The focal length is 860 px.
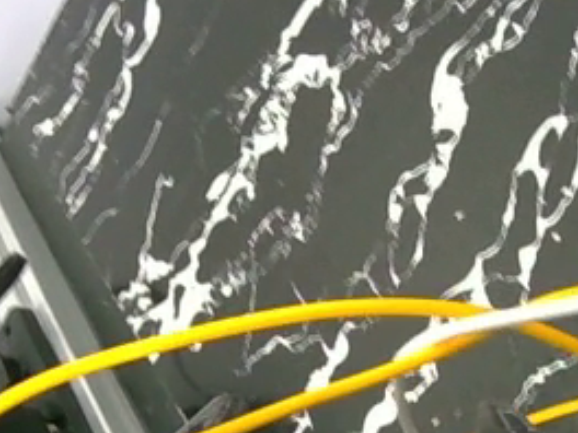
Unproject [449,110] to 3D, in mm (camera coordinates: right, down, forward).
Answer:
(58, -38, 309)

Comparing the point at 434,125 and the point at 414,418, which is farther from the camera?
the point at 434,125

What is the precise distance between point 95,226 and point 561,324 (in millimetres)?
285

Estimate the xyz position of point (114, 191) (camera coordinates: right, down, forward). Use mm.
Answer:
(-90, -12, 462)

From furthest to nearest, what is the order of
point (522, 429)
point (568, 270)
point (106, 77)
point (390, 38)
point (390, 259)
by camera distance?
point (106, 77) > point (390, 38) > point (390, 259) > point (568, 270) > point (522, 429)

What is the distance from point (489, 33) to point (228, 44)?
0.153 metres

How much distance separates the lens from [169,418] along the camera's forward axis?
386mm

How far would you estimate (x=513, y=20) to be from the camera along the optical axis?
29.9 centimetres

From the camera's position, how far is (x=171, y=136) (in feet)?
1.431

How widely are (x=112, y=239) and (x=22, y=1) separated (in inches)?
9.64

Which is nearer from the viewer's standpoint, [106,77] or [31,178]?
[106,77]

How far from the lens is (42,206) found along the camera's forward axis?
1.723ft

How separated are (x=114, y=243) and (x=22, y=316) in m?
0.076

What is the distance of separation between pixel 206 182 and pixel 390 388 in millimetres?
152

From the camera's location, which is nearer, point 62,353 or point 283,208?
point 283,208

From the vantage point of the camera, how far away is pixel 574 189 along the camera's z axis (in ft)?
0.864

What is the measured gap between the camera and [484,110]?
0.978 feet

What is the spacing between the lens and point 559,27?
284mm

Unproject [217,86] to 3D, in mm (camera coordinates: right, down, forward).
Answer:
(-33, -60, 419)

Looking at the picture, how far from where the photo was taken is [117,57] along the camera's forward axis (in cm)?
49.6

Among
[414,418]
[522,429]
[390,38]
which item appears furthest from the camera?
[390,38]

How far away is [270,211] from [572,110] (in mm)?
140

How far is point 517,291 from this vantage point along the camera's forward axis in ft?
0.880
